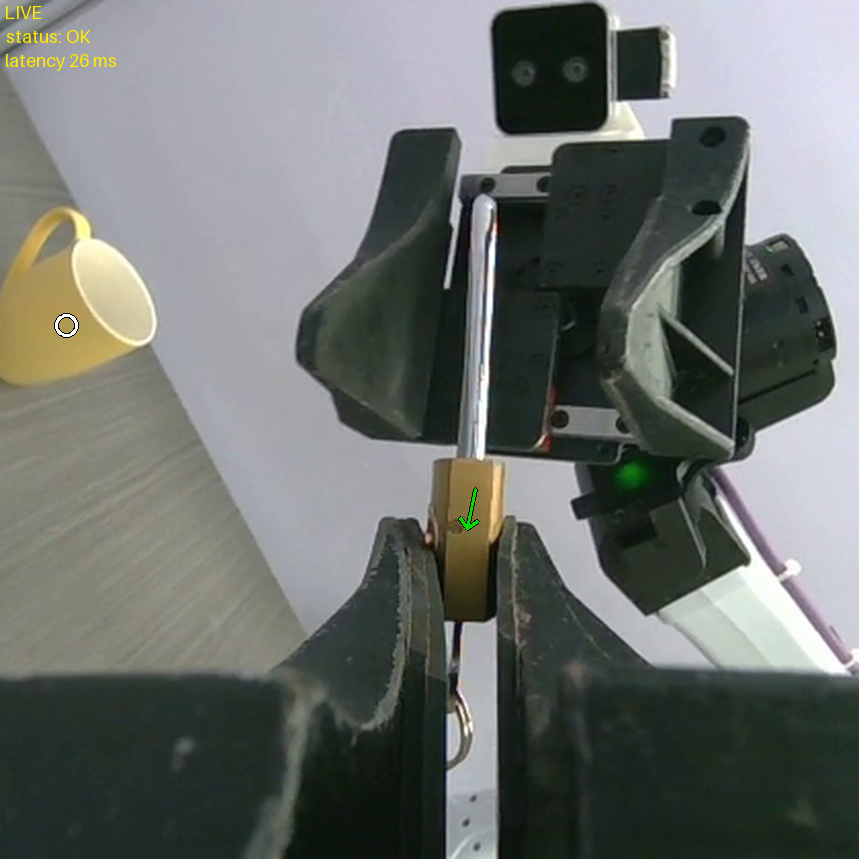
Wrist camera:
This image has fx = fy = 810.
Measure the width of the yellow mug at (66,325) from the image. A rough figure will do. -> 0.12 m.
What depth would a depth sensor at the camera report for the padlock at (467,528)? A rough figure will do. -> 0.13 m.
